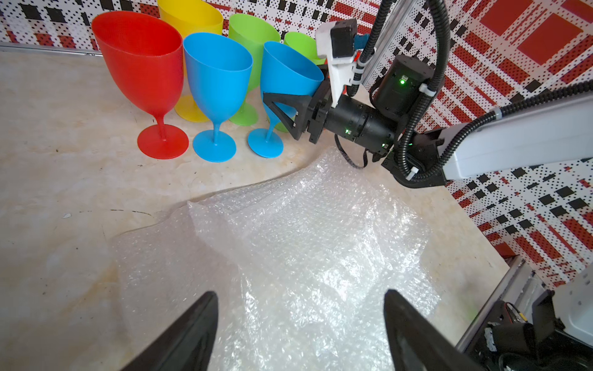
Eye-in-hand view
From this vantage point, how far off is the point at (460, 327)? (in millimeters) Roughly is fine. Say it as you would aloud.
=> Three hundred seventy-six millimetres
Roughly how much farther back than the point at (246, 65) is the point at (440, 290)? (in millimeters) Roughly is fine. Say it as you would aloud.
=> One hundred five millimetres
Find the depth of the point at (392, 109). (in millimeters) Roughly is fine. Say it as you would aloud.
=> Two hundred eighty-four millimetres
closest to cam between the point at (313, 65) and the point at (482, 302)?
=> The point at (313, 65)
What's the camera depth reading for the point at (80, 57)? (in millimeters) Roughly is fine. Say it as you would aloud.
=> Three hundred ninety-one millimetres
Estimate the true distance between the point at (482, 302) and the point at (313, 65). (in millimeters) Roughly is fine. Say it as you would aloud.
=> Five hundred forty-eight millimetres
